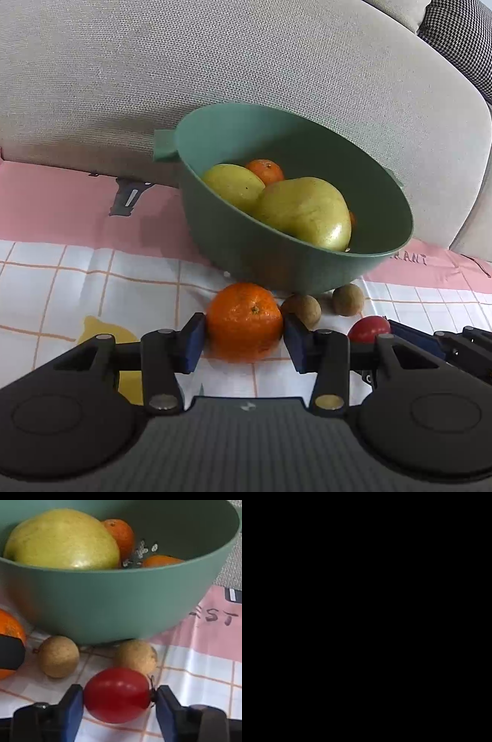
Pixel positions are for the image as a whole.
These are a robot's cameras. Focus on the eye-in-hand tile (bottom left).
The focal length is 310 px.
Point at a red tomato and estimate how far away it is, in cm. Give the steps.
Location: (117, 695)
Edge pixels: (117, 667), (117, 724)
Span in the image = 724 - 667 = 57 px
Actual span ≈ 2.7 cm
Depth = focal length × actual span / span in the image = 310 × 2.7 / 57 = 14.7 cm
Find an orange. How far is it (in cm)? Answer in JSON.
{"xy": [1, 622], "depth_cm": 17.3}
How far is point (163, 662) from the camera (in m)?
0.201
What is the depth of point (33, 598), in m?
0.165
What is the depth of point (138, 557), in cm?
29.4
